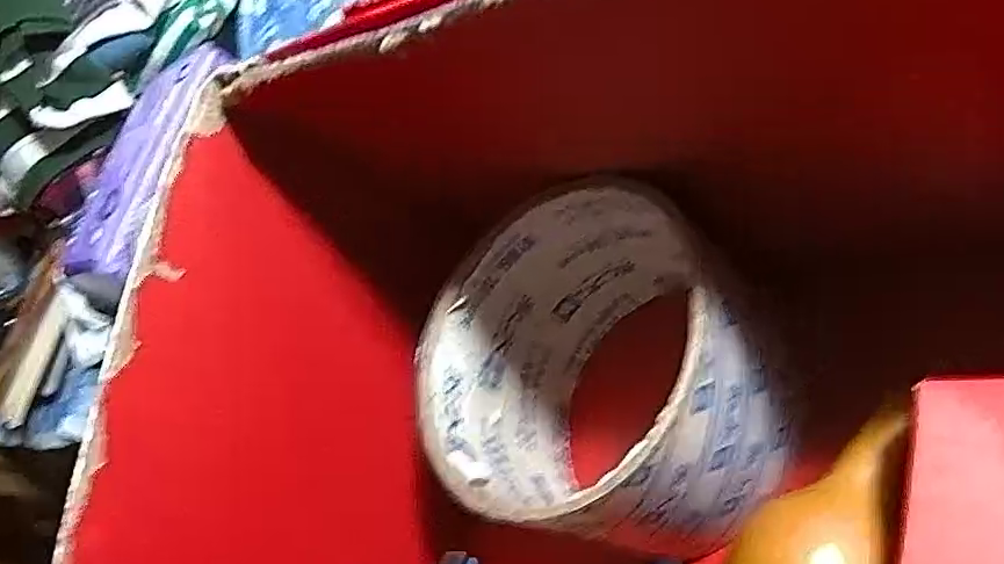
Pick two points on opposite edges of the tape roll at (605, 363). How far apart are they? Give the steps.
Actual span ≈ 7.5 cm
Opposite edges: (462, 505), (732, 285)
Span in pixels = √((732 - 462)² + (505 - 285)²) = 348 px
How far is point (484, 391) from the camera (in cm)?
22.8
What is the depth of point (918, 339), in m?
0.188
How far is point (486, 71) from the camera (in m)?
0.160
